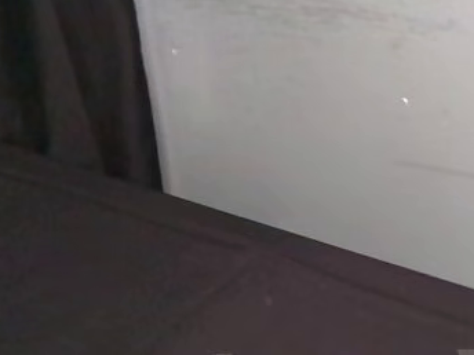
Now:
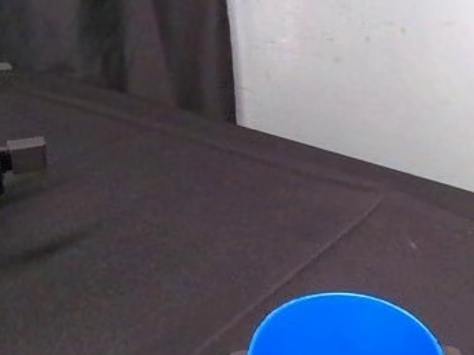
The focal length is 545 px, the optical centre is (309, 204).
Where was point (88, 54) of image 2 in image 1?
[9, 112]
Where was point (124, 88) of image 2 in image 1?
[45, 143]
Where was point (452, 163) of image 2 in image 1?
[356, 203]
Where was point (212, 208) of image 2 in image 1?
[98, 272]
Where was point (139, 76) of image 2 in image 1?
[62, 130]
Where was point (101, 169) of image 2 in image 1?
[1, 237]
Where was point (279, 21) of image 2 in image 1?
[193, 74]
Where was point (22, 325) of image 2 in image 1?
out of view
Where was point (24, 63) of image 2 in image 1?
out of view
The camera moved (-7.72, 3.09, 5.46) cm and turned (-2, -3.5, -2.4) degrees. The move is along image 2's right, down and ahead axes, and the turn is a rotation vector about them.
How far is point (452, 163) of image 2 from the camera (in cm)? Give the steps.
Same point in image 1: (356, 203)
Lens distortion: small
Corrected for the turn = (356, 203) rotated by (2, 3.5, 2.4) degrees = (390, 187)
Disparity in x = 390 - 452 = -62 px
Pixels from centre = 390 - 309 = 81 px
Depth = (focal length * move right - pixels from centre * move ahead) / disparity = (545 * (-7.72) - 81 * 5.46) / (-62) = (-4207.4 - 442.26) / (-62) = -4649.66 / (-62) = 75.0 cm
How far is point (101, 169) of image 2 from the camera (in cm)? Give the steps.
Same point in image 1: (1, 237)
Lens distortion: small
Corrected for the turn = (1, 237) rotated by (2, 3.5, 2.4) degrees = (43, 205)
Disparity in x = 43 - 101 = -58 px
Pixels from centre = 43 - 309 = -266 px
Depth = (focal length * move right - pixels from centre * move ahead) / disparity = (545 * (-7.72) - (-266) * 5.46) / (-58) = (-4207.4 - (-1452.36)) / (-58) = -2755.04 / (-58) = 47.5 cm
